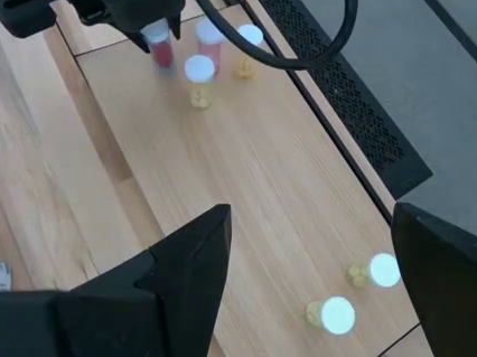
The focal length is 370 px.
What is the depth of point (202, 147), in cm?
36.7
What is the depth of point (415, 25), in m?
1.70
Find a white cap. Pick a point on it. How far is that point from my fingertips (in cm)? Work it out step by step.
Where the fingertips would meet: at (317, 219), depth ≈ 10.9 cm
White cap: at (383, 262), depth ≈ 31.0 cm
Forward = object depth − fingertip depth = 31.0 − 10.9 = 20.1 cm
Right of the fingertips ≈ 7.6 cm
Down from the fingertips ≈ 7.1 cm
Total distance = √(forward² + right² + down²) = √(20.1² + 7.6² + 7.1²) = 22.6 cm
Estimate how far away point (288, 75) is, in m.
0.42
